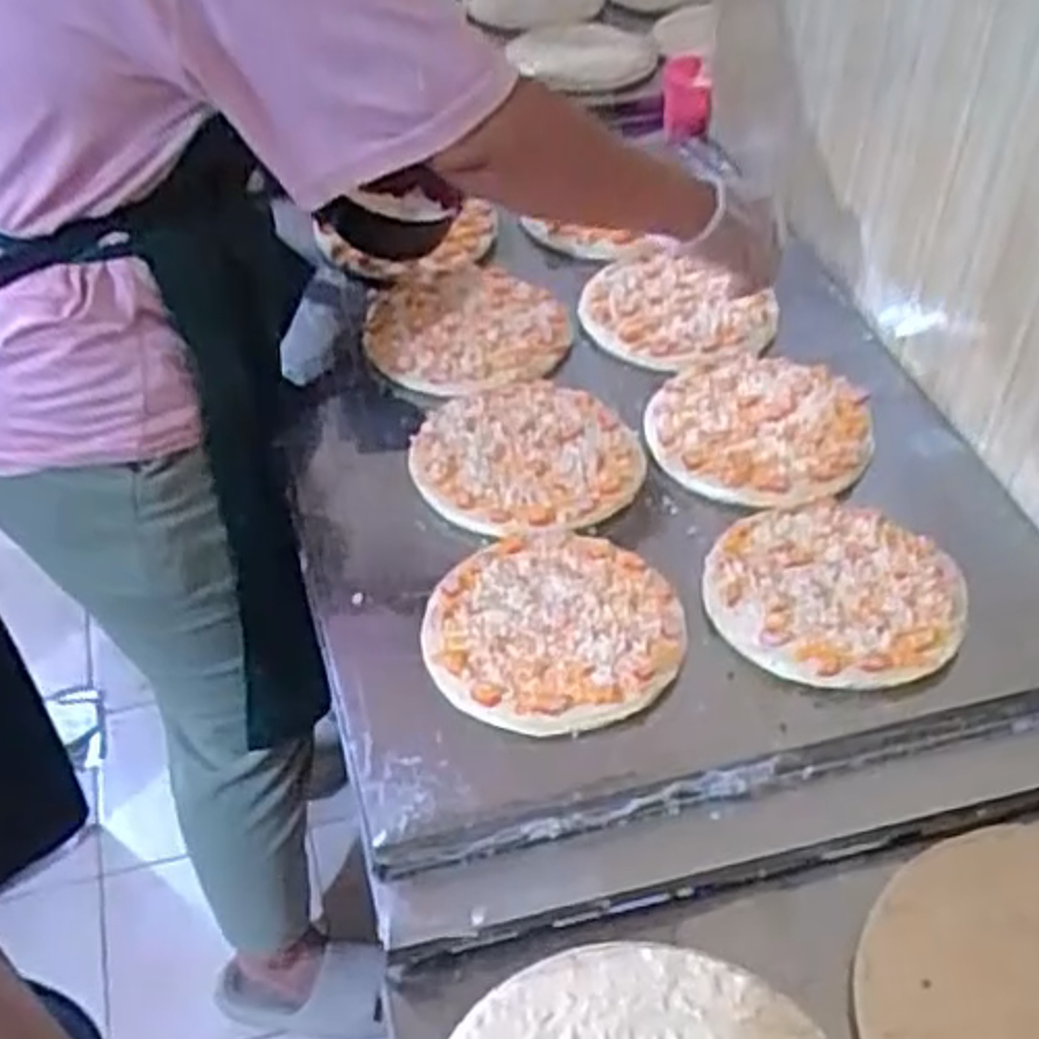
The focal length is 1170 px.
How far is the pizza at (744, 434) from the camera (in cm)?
106.4
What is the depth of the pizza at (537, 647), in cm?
90.3
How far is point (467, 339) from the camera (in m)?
1.151
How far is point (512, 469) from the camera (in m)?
1.029
